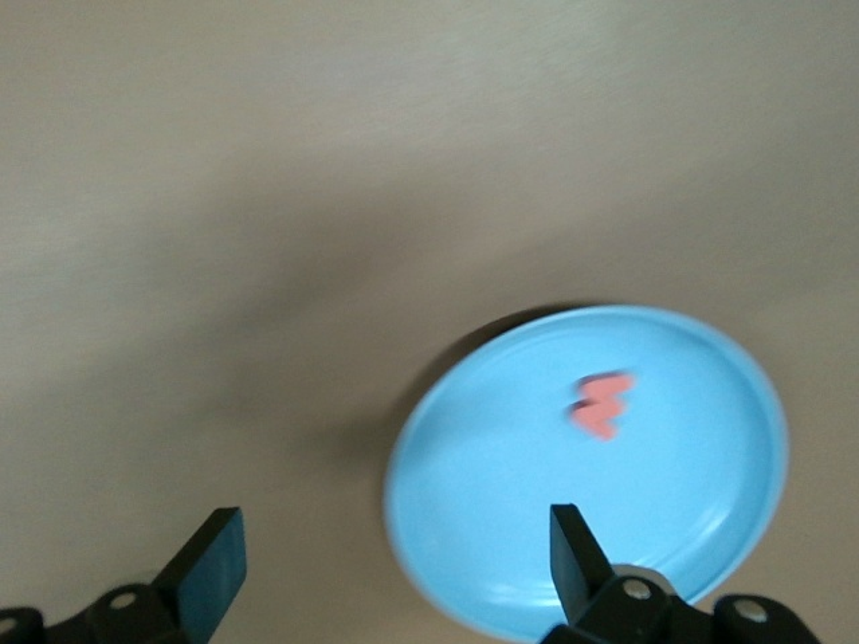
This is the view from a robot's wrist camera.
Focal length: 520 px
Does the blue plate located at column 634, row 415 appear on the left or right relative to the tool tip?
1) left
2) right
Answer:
2)
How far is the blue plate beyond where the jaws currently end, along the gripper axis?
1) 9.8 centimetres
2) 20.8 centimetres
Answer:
1)
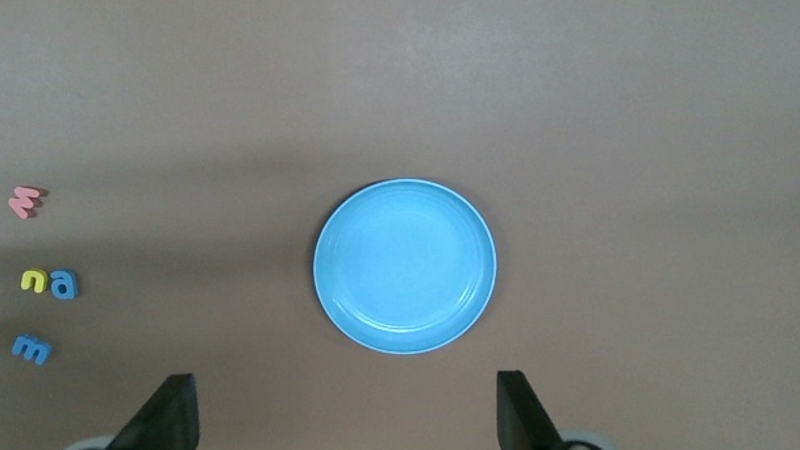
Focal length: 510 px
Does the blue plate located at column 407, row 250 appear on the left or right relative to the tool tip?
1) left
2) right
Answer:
2)
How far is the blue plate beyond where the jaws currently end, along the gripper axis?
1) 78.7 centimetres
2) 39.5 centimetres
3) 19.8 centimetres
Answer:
2)
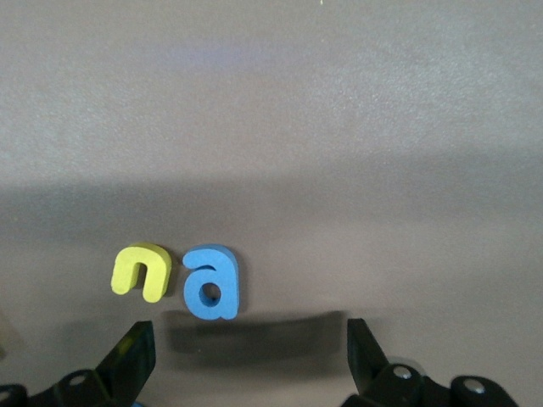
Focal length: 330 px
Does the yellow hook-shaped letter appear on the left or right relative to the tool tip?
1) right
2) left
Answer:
2)
